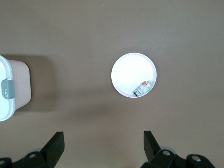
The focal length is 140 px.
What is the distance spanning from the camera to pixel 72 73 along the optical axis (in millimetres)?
587

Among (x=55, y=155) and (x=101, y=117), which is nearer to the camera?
(x=55, y=155)

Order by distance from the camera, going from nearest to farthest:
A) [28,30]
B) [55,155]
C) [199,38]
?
1. [55,155]
2. [199,38]
3. [28,30]

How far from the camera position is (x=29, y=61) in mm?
591

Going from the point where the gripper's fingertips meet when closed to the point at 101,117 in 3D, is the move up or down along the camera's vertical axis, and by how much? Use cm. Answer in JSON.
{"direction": "down", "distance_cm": 8.5}

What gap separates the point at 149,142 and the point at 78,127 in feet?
1.808

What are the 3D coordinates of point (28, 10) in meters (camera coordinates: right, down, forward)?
(-0.351, -0.312, 0.561)

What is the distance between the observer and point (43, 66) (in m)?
0.591

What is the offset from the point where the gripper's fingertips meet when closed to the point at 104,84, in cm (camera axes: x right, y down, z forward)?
(-2.4, -6.1, 42.0)

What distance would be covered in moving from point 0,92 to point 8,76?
63 millimetres

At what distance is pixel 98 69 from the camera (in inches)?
22.71

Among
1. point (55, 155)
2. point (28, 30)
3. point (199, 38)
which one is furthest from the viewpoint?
point (28, 30)

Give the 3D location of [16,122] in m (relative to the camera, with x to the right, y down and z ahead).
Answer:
(-0.457, 0.182, 0.635)

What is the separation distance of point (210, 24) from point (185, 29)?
95 mm

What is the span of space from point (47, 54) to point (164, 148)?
0.669 m

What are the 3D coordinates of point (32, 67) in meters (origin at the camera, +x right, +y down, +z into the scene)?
(-0.356, -0.075, 0.594)

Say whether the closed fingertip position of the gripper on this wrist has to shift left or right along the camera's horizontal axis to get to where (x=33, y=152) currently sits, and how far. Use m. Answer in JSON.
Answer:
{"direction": "left", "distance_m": 0.053}

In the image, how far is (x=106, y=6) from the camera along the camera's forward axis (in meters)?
0.539

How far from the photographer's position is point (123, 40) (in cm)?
55.4

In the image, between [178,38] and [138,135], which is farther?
[138,135]

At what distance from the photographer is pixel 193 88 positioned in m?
0.562

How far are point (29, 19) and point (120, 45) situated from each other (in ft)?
1.312

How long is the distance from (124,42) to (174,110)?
359 millimetres

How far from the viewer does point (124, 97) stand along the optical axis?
0.586 m

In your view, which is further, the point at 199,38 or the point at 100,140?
the point at 100,140

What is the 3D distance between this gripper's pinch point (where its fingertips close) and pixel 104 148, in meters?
0.519

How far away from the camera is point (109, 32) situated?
0.552 meters
